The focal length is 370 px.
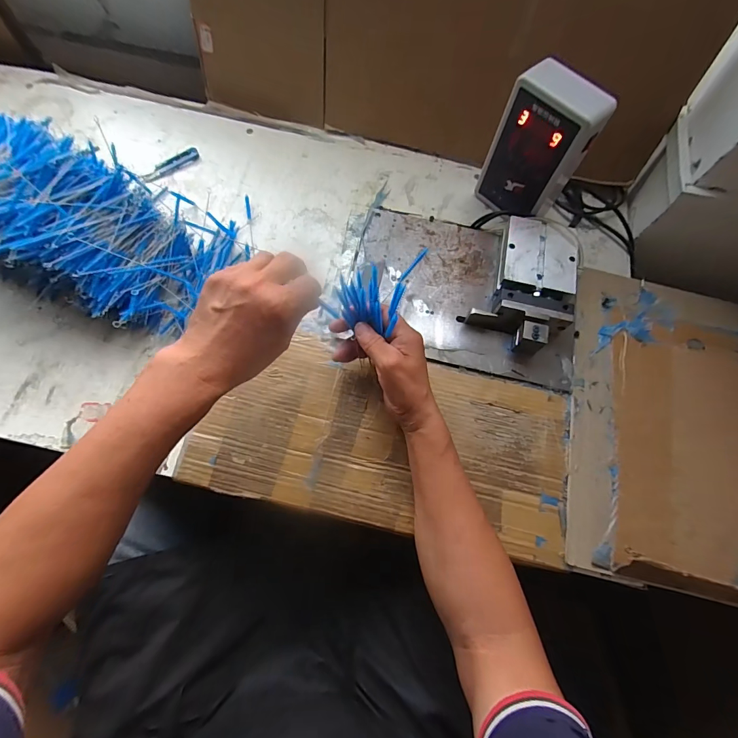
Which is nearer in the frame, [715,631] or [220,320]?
[220,320]

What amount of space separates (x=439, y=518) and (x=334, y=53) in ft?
2.212

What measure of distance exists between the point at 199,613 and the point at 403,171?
70.0 cm

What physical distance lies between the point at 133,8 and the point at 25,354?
0.679m

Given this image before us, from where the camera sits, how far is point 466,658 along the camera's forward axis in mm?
345

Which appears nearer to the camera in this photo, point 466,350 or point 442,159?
point 466,350

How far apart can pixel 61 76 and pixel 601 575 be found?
114.2 centimetres

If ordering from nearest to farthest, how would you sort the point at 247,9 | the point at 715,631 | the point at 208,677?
the point at 208,677
the point at 247,9
the point at 715,631

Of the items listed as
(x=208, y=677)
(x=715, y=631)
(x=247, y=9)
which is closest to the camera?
(x=208, y=677)

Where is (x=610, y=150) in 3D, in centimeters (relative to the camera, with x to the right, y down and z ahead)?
(37.9, -34.3, 58.7)

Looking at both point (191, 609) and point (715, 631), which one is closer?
point (191, 609)

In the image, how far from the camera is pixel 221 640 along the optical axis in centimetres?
44.6

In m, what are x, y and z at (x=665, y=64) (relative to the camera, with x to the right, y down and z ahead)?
(0.398, -0.409, 0.503)

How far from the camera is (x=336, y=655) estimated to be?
0.460 metres

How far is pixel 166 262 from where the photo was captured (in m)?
0.491

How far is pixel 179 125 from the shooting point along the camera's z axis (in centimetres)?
63.4

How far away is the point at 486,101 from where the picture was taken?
0.581m

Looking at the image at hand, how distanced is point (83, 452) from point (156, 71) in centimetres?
97.7

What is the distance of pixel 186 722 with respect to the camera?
390 mm

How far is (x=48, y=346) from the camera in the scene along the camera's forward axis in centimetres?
47.9

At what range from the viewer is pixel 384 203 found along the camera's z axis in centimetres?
59.1

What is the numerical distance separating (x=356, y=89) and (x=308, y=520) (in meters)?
0.677

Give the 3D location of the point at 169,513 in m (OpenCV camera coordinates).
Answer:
(-0.257, 0.186, 0.480)
